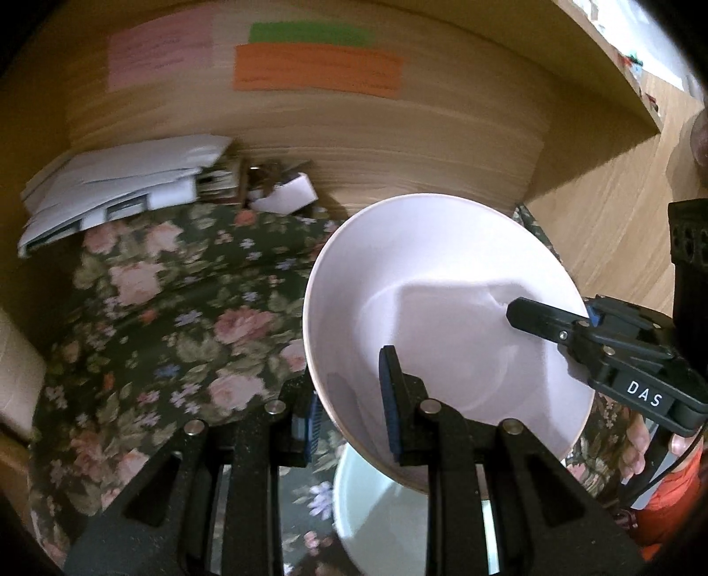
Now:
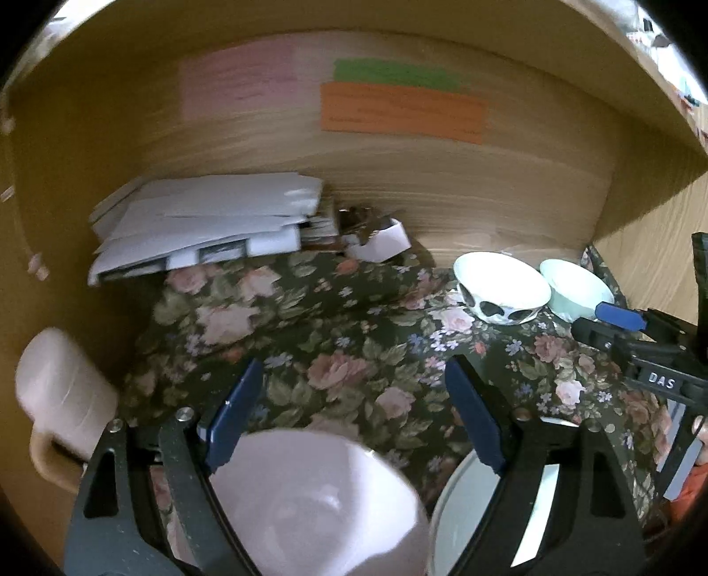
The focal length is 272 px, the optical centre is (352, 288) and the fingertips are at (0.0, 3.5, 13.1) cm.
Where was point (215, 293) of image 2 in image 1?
[124, 251]
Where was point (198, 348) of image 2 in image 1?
[115, 311]
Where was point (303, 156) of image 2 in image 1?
[216, 117]
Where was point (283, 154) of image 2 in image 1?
[198, 117]
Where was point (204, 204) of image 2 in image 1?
[118, 167]
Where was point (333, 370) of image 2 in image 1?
[238, 324]
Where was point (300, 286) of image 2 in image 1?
[201, 239]
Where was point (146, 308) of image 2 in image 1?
[69, 276]
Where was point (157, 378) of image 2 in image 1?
[81, 345]
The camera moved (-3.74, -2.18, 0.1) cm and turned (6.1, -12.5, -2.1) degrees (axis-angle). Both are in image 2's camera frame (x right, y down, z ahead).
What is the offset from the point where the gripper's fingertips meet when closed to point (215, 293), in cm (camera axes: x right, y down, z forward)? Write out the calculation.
Same point in image 1: (124, 251)
Lens distortion: too large to triangulate
Depth ≈ 21.5 cm
Right of the camera ≈ -11.9 cm
Down from the camera ≈ 0.4 cm
From the fingertips = (right, down, depth) − fingertips = (-11.9, 0.4, 21.5) − (0.0, 3.5, 13.1) = (-11.9, -3.1, 8.4) cm
Between the fingers? no
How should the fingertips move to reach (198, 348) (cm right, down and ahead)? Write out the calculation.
Same point in image 1: (115, 311)
Lens distortion: too large to triangulate
Depth ≈ 23.9 cm
Right of the camera ≈ -15.6 cm
Down from the camera ≈ 6.0 cm
From the fingertips = (right, down, depth) − fingertips = (-15.6, 6.0, 23.9) − (0.0, 3.5, 13.1) = (-15.6, 2.5, 10.8) cm
Between the fingers? no
